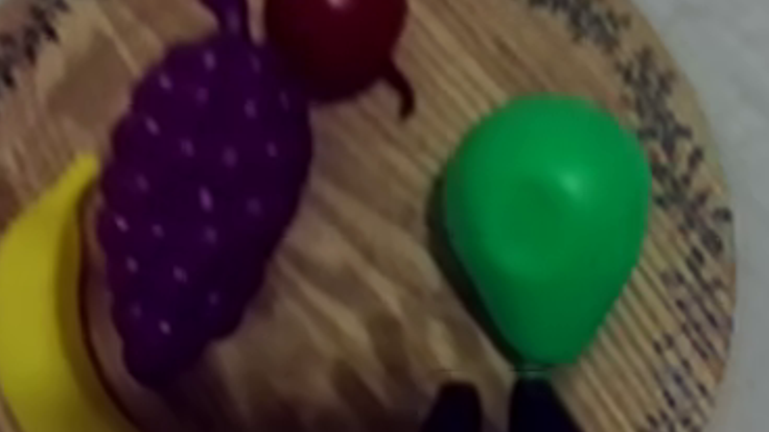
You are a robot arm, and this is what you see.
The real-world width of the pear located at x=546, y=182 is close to six centimetres.
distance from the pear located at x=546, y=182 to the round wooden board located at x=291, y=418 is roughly thirteen centimetres
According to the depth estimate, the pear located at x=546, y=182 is twenty-four centimetres from the camera.
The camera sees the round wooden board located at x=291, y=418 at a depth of twenty-eight centimetres.
